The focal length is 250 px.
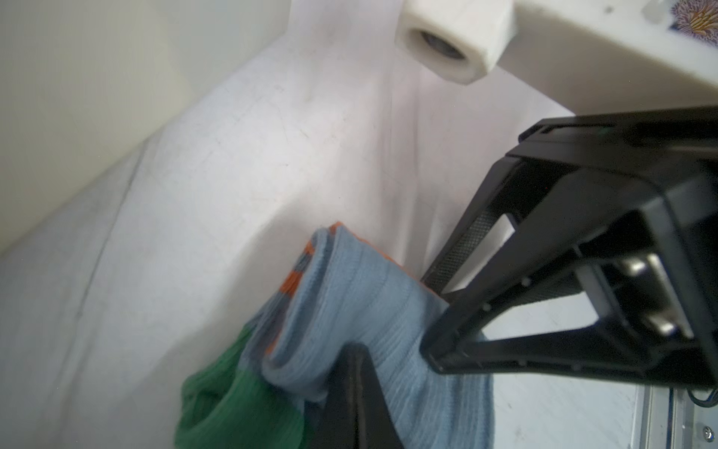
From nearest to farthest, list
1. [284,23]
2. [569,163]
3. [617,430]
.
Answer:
[569,163] < [284,23] < [617,430]

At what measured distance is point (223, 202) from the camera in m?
0.105

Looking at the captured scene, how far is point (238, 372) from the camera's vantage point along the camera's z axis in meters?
0.079

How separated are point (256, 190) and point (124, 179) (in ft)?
0.151

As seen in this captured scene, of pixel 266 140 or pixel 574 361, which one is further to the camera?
pixel 266 140

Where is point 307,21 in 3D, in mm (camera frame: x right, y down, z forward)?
(-27, -103, 141)

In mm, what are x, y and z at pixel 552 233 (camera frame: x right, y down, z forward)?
(57, 4, 72)

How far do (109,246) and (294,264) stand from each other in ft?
0.212

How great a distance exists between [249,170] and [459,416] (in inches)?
4.92

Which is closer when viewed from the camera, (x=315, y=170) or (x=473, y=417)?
(x=473, y=417)

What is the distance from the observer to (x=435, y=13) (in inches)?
2.59

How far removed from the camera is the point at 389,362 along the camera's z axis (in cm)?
9.1

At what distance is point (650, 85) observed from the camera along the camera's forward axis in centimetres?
6.7

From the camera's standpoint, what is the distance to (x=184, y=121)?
0.106 m

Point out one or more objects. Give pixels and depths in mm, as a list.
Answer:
- socks (361, 303): 89 mm

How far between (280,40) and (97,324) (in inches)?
5.41

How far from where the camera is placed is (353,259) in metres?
0.091

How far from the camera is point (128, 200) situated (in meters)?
0.093
